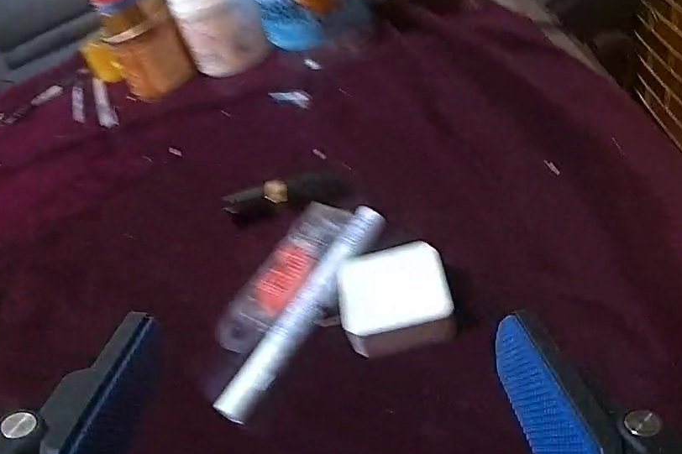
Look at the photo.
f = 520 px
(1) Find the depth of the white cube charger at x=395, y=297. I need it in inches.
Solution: Somewhere near 9.6 in.
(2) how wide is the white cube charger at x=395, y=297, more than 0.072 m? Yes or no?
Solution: no
